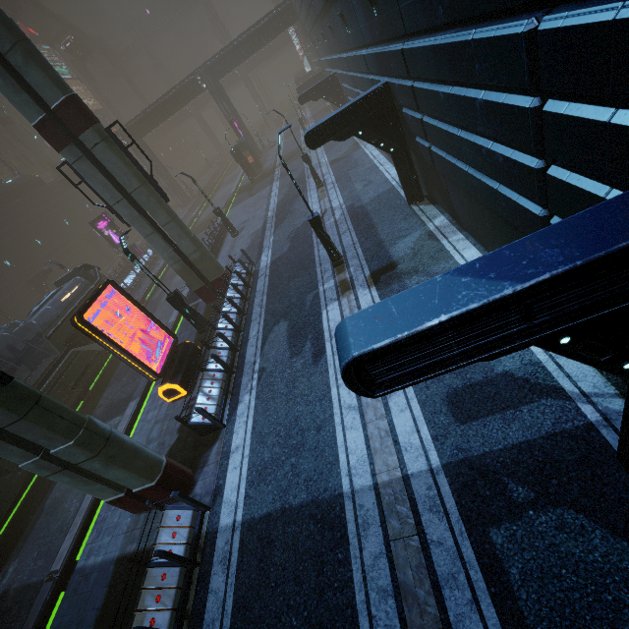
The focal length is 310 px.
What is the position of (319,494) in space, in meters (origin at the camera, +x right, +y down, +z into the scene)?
(0.13, 4.18, 7.29)

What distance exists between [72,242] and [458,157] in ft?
169

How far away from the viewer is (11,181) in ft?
132

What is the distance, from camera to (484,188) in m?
7.49

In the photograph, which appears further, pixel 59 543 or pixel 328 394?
pixel 59 543

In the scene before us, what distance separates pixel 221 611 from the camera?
6.61 m

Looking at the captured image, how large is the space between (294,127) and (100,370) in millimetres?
46133

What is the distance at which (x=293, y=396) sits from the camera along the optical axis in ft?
32.3

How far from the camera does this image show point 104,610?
7953 mm

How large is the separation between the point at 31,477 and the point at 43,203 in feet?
133

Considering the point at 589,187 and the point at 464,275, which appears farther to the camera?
the point at 589,187

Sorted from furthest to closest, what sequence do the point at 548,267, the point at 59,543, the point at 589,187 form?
1. the point at 59,543
2. the point at 589,187
3. the point at 548,267

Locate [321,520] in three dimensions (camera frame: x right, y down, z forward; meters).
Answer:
(0.16, 4.50, 6.88)

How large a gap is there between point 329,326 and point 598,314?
8855 millimetres

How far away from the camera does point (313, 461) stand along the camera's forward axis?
797 cm

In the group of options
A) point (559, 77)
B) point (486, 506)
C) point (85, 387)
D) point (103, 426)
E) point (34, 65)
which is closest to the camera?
point (559, 77)

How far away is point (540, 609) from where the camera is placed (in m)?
4.55

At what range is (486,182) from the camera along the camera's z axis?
7.25 meters

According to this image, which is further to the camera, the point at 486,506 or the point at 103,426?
the point at 103,426

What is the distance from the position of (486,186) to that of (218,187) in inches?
2121

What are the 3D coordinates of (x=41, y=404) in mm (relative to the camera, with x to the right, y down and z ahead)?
(-5884, 1940, 6785)

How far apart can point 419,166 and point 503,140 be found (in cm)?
861

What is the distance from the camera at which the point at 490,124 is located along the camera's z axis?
589 cm
